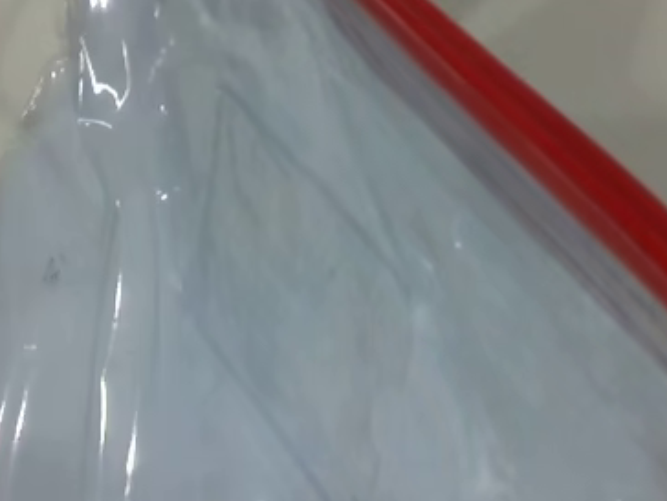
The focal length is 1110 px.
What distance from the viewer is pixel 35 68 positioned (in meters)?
0.397

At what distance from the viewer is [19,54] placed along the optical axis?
0.405 m

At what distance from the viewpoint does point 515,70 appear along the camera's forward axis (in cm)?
31.1

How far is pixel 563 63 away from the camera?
1.000 feet

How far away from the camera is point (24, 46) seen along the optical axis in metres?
0.405

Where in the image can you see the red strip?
(594,211)
